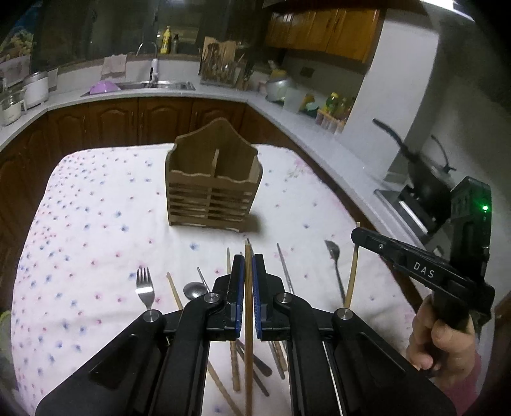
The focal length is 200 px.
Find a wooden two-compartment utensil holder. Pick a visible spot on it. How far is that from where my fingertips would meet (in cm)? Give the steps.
Where the fingertips would meet: at (245, 261), depth ≈ 13.1 cm
Wooden two-compartment utensil holder: at (212, 187), depth ≈ 29.7 cm
Forward = object depth - fingertip depth = 29.7 - 13.1 = 16.6 cm
Right of the fingertips ≈ -5.0 cm
Down from the fingertips ≈ -6.9 cm
Total distance = sqrt(forward^2 + right^2 + down^2) = sqrt(16.6^2 + (-5.0)^2 + (-6.9)^2) = 18.7 cm
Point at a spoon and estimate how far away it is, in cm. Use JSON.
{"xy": [194, 290], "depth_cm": 26.4}
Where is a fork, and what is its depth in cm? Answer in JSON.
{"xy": [144, 290], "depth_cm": 24.0}
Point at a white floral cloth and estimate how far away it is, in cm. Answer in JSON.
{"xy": [96, 224], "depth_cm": 28.9}
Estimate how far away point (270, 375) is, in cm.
19.3
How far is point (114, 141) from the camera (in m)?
1.04
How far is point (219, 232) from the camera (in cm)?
35.9
